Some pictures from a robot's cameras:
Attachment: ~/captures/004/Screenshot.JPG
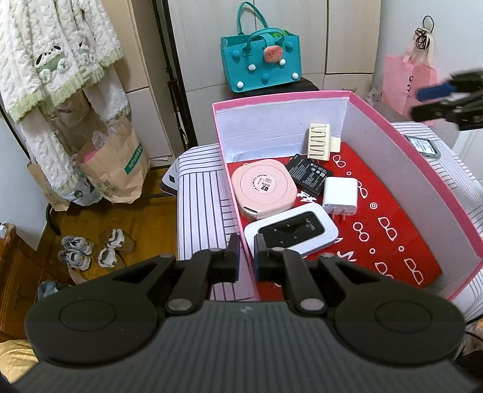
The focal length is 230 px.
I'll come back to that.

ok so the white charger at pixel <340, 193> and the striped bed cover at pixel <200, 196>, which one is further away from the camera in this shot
The striped bed cover.
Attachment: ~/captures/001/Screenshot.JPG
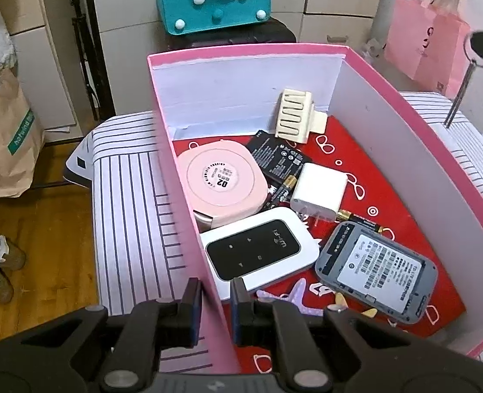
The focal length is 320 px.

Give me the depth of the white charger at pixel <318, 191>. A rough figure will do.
278 millimetres.
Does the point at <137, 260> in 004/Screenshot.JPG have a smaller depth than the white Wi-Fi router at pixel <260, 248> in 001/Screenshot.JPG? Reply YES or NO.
NO.
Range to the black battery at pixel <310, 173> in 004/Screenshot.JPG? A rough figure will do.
301 millimetres.
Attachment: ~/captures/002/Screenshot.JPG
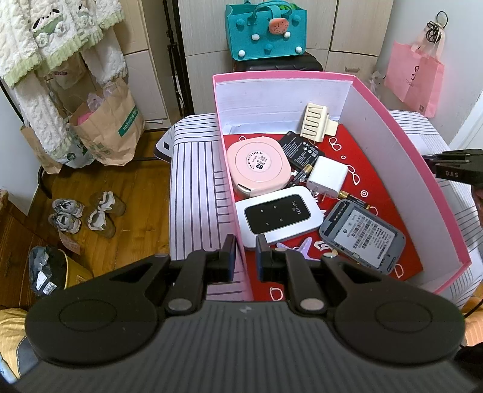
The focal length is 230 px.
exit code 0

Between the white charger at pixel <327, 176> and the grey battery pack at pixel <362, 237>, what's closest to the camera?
The grey battery pack.
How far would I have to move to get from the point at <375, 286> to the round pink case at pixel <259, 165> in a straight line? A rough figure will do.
215 millimetres.
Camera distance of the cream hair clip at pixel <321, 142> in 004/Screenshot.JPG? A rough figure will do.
298 millimetres.
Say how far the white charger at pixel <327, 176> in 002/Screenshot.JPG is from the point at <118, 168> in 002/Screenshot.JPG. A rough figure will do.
1242 millimetres.
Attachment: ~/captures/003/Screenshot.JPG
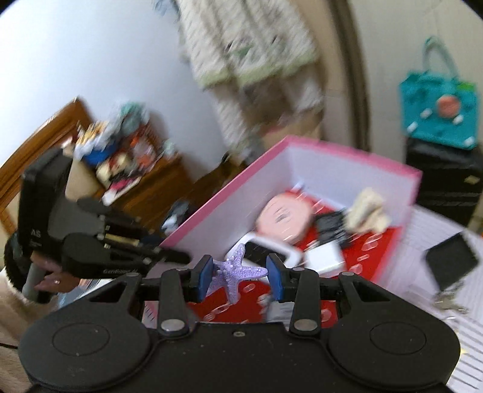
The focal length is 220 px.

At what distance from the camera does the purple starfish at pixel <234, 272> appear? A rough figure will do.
142 millimetres.
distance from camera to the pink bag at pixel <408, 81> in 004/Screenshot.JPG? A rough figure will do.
744 millimetres.
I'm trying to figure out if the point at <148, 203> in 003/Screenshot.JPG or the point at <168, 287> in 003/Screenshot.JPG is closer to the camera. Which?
The point at <168, 287> in 003/Screenshot.JPG.
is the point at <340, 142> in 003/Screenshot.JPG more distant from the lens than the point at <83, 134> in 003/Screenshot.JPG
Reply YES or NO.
YES.
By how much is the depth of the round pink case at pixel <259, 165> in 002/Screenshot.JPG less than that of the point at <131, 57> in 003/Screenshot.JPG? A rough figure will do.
731 millimetres.
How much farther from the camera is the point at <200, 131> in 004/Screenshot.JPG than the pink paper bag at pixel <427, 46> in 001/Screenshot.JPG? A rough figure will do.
268 millimetres.
